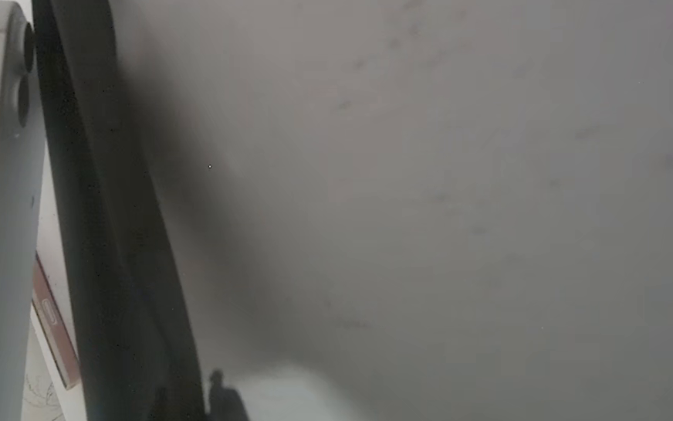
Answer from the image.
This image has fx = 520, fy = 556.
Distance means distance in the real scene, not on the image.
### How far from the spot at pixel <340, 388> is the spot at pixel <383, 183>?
44 mm

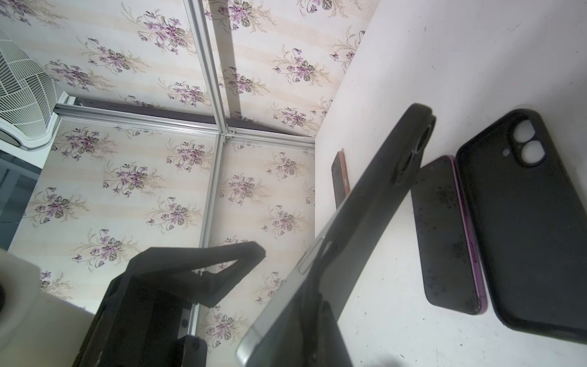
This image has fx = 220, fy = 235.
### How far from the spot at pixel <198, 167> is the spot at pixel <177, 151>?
100 mm

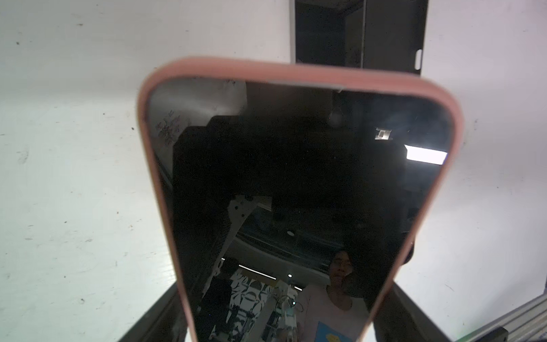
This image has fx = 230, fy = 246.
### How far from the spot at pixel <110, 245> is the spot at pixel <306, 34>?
229 mm

